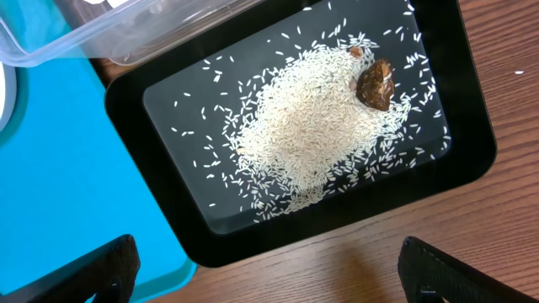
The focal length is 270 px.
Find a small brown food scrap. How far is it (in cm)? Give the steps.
Location: (375, 93)
Edge pixels: (369, 106), (384, 59)
Size in the image = √((384 - 369)² + (106 - 59)²) = 49 px
Actual size ≈ 3.8 cm
Depth = focal length · actual size / size in the image = 270 · 3.8 / 49 = 20.9 cm
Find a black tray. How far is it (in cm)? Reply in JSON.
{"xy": [217, 242], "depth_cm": 27.9}
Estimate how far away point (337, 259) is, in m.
0.282
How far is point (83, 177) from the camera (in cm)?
28.3
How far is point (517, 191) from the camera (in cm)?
24.8
